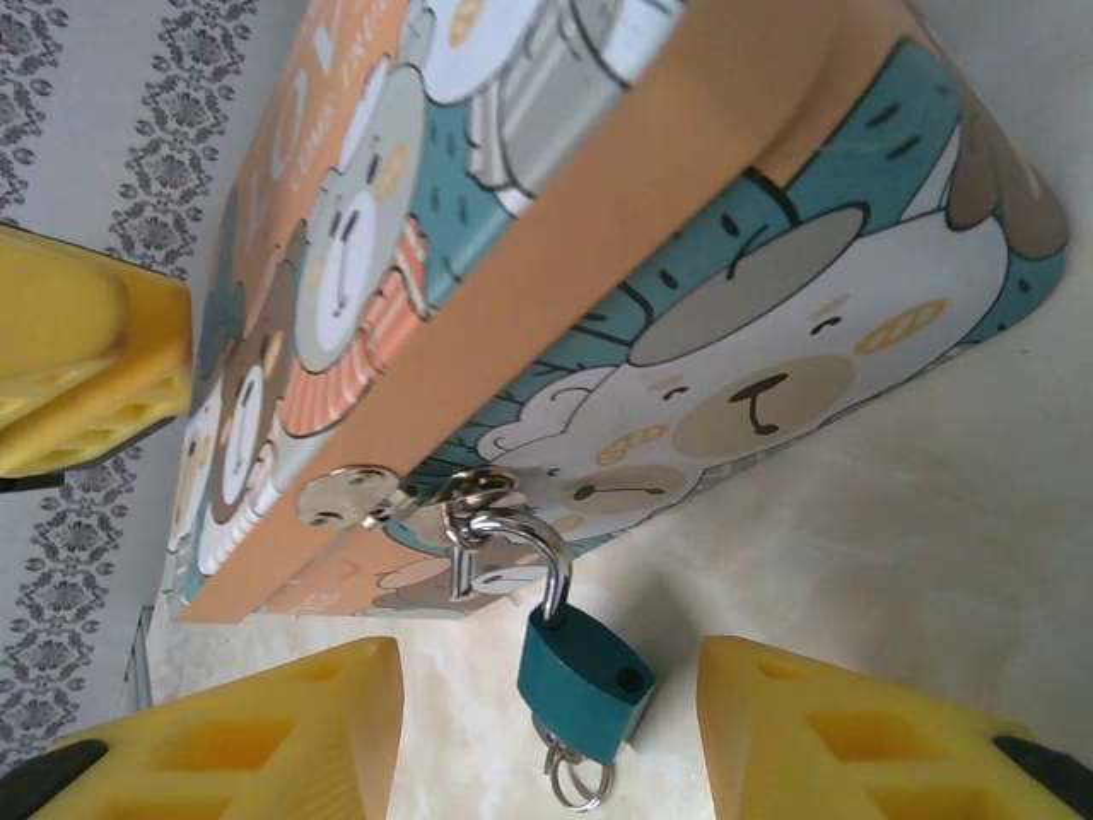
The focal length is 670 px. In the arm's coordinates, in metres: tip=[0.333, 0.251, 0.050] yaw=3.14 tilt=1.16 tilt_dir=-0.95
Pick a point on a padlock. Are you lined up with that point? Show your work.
Padlock: at (590, 684)
Going straight down, the gripper lands at: (730, 673)
Gap right in the image ≈ -0.015 m
Gap up in the image ≈ -0.001 m
Image right, in the arm's axes = (cos(yaw), sin(yaw)) = (cos(3.14), sin(3.14)) = (-1.000, 0.002)
Image up, in the arm's axes = (-sin(yaw), cos(yaw)) = (-0.002, -1.000)
Move = gap right × image right + gap up × image up = -0.015 × (-1.000, 0.002) + (-0.001) × (-0.002, -1.000) = (0.015, 0.001) m
New position = tip + move = (0.333, 0.251) + (0.015, 0.001) = (0.348, 0.252) m
Length of the move = √(0.015² + 0.001²) = 0.015 m
Lined up (within 0.02 m)? 0.015 < 0.02, so yes
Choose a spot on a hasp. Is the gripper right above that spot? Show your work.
Hasp: at (368, 496)
Going straight down, the gripper lands at: (730, 673)
Gap right in the image ≈ -0.016 m
Gap up in the image ≈ 0.025 m
Image right, in the arm's axes = (cos(yaw), sin(yaw)) = (cos(3.14), sin(3.14)) = (-1.000, 0.002)
Image up, in the arm's axes = (-sin(yaw), cos(yaw)) = (-0.002, -1.000)
Move = gap right × image right + gap up × image up = -0.016 × (-1.000, 0.002) + 0.025 × (-0.002, -1.000) = (0.016, -0.025) m
New position = tip + move = (0.333, 0.251) + (0.016, -0.025) = (0.349, 0.226) m
Length of the move = √(0.016² + (-0.025)²) = 0.030 m
Lined up (within 0.02 m)? 0.030 ≥ 0.02, so no
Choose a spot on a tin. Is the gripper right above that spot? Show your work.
Tin: at (752, 257)
Going straight down, the gripper lands at: (730, 673)
Gap right in the image ≈ 0.045 m
Gap up in the image ≈ 0.040 m
Image right, in the arm's axes = (cos(yaw), sin(yaw)) = (cos(3.14), sin(3.14)) = (-1.000, 0.002)
Image up, in the arm's axes = (-sin(yaw), cos(yaw)) = (-0.002, -1.000)
Move = gap right × image right + gap up × image up = 0.045 × (-1.000, 0.002) + 0.040 × (-0.002, -1.000) = (-0.045, -0.040) m
New position = tip + move = (0.333, 0.251) + (-0.045, -0.040) = (0.288, 0.211) m
Length of the move = √((-0.045)² + (-0.040)²) = 0.060 m
Lined up (within 0.02 m)? 0.060 ≥ 0.02, so no
